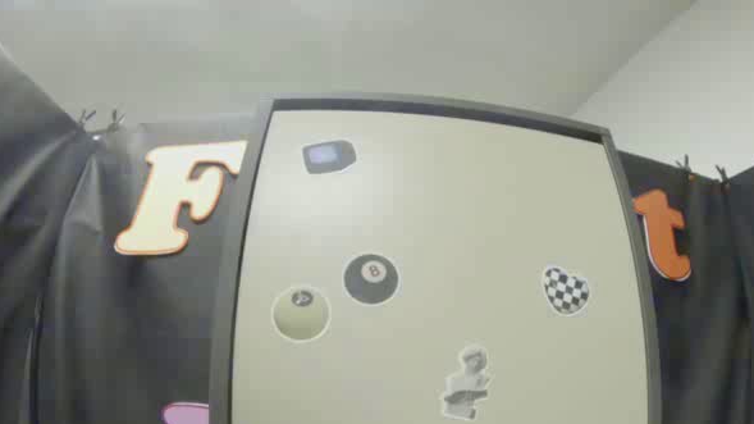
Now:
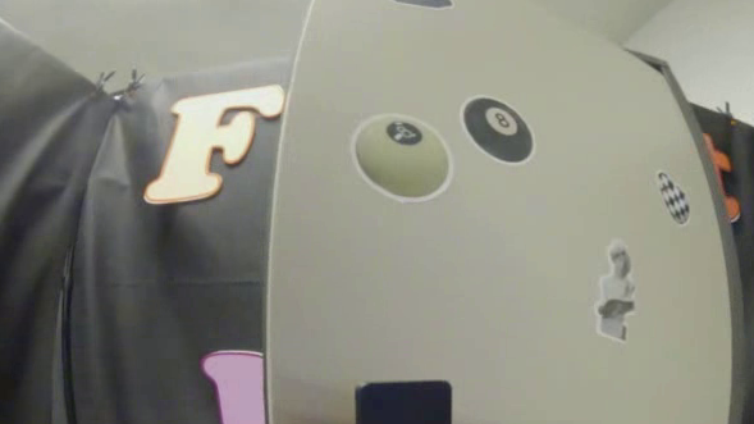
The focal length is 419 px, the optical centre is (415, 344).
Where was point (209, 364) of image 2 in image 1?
[169, 414]
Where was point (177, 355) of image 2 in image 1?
[139, 403]
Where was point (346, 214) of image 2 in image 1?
[258, 346]
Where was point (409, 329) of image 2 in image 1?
[290, 411]
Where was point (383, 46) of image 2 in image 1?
[290, 216]
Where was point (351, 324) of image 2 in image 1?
[259, 408]
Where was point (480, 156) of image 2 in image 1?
[343, 302]
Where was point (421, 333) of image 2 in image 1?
[298, 413]
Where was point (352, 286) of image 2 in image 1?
[260, 387]
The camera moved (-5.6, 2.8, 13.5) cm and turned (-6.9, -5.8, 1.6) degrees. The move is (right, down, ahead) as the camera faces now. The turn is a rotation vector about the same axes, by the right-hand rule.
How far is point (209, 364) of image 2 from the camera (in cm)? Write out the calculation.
Same point in image 1: (169, 414)
Lens distortion: too large to triangulate
Estimated depth ≈ 59.1 cm
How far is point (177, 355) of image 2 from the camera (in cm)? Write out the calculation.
Same point in image 1: (139, 403)
Lens distortion: too large to triangulate
Estimated depth ≈ 59.0 cm
